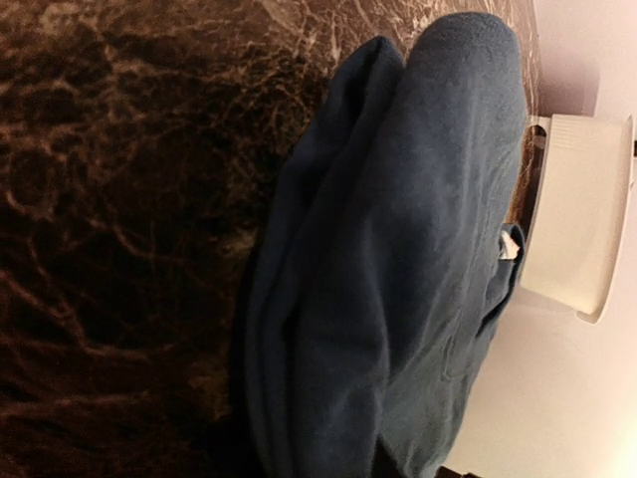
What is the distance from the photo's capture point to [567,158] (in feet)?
1.389

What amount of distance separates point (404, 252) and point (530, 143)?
492 mm

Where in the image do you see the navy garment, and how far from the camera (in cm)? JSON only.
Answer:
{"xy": [398, 279], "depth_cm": 6.9}

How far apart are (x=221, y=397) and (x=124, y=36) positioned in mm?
77

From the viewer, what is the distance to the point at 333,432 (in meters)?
0.064

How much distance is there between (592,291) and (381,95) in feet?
1.665

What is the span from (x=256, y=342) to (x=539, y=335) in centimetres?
76.5

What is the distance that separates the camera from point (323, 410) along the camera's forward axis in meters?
0.064

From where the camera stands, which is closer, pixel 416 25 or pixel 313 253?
pixel 313 253

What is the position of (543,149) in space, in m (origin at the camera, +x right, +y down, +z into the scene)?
(0.389, -0.150, 0.462)

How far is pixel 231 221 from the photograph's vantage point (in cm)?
6.5

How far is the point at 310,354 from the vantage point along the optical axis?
2.56 inches

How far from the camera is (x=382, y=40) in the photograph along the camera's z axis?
0.074 metres

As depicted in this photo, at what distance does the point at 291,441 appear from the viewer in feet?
0.210

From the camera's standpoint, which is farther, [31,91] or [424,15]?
[424,15]

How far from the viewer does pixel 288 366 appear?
6.7 cm

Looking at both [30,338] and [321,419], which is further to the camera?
[321,419]

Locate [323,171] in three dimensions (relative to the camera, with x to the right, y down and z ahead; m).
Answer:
(0.003, -0.014, 0.071)
